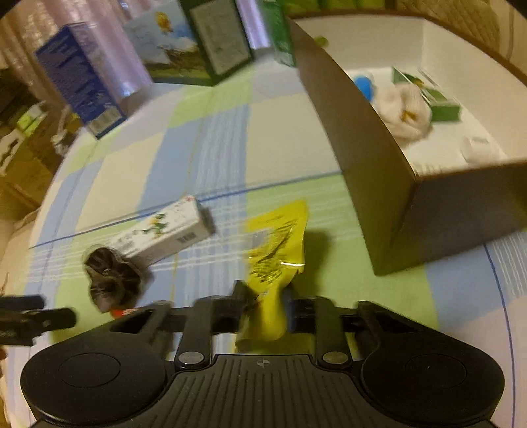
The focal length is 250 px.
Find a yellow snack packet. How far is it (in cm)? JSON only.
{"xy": [278, 250], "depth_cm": 14.9}
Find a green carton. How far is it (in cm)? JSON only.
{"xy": [441, 105], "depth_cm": 22.0}
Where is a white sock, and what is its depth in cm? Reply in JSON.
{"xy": [405, 111], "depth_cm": 21.5}
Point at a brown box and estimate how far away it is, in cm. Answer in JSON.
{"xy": [378, 171], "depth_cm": 12.5}
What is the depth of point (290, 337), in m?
0.166
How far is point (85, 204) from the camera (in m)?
0.338
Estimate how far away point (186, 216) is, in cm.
22.9
